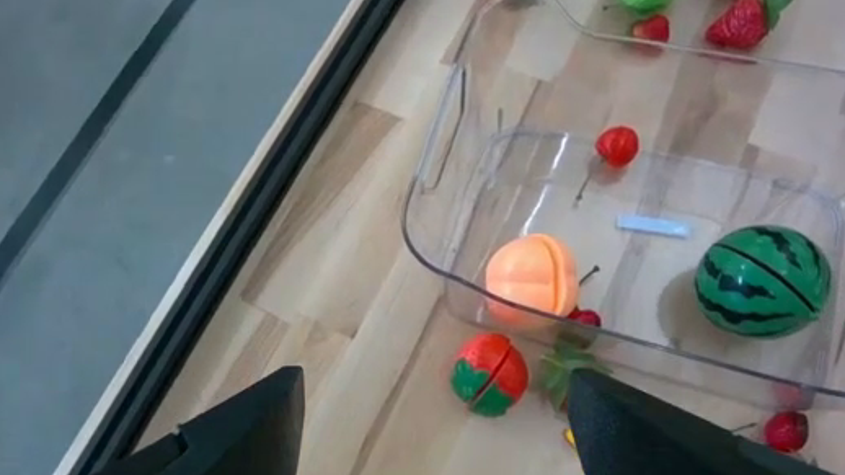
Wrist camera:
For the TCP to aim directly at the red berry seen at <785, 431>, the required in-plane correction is 20.2 cm to the right and 10.8 cm down.
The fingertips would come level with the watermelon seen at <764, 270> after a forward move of 16.0 cm.
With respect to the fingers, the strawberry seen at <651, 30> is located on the right.
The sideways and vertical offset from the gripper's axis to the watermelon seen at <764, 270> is 18.0 cm to the right and 2.2 cm down.
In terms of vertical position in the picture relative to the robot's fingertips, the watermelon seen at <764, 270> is further up.
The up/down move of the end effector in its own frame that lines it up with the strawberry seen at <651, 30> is 10.7 cm up.
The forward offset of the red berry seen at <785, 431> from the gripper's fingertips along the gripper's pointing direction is 14.4 cm.
